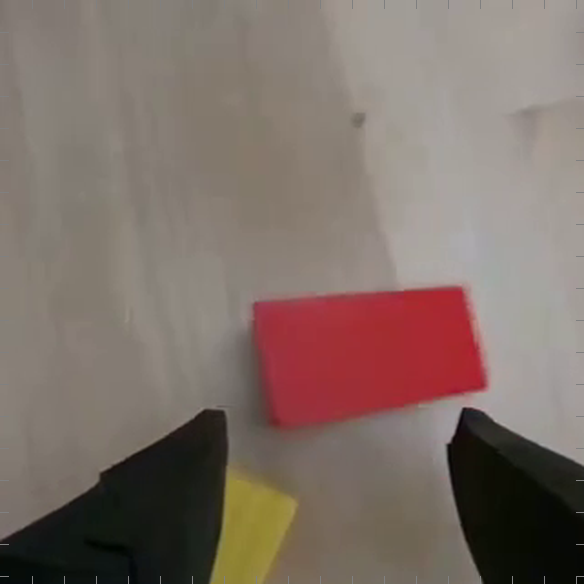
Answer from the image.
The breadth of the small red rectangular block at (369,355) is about three centimetres.
